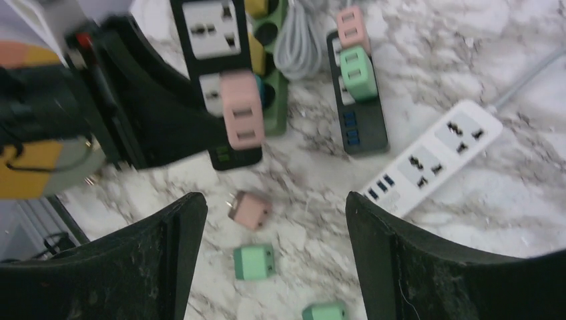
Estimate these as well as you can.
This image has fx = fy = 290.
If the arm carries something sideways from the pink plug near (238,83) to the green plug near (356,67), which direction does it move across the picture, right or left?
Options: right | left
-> right
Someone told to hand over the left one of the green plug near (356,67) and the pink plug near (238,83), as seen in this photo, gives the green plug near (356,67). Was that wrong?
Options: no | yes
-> yes
